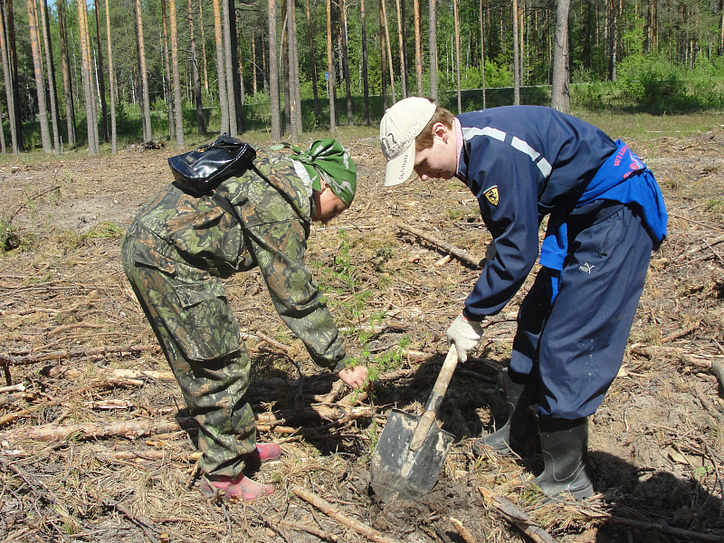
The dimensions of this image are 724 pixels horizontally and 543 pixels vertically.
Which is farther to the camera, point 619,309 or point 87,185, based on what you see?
point 87,185

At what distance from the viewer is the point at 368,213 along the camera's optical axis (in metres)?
7.69

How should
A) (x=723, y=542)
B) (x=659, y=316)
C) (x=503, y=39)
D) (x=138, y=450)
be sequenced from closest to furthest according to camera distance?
(x=723, y=542), (x=138, y=450), (x=659, y=316), (x=503, y=39)

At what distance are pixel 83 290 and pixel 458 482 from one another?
14.3ft

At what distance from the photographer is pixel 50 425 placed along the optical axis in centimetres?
325

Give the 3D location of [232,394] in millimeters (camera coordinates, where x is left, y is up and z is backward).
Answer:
(641, -606, -2605)

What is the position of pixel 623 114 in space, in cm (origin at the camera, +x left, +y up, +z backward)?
(-1224, 736, -2473)

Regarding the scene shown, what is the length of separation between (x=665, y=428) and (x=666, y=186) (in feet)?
19.7

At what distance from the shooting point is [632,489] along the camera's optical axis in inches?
110

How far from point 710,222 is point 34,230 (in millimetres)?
9025

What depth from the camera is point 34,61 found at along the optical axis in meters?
22.8

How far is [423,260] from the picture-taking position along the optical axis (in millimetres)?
5852

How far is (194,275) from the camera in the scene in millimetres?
2432

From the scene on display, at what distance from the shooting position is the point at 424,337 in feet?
13.9

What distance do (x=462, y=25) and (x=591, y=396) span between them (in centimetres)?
4780

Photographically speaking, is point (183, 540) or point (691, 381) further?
point (691, 381)

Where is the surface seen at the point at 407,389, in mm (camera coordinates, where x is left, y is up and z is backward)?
(-322, -831, -3715)

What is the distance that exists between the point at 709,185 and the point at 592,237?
6.92 m

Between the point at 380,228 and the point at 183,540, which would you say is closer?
the point at 183,540

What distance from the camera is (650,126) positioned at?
60.5 ft

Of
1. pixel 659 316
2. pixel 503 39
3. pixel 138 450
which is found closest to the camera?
pixel 138 450

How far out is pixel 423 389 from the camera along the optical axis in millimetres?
3719

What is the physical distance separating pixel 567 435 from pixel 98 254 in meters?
6.01
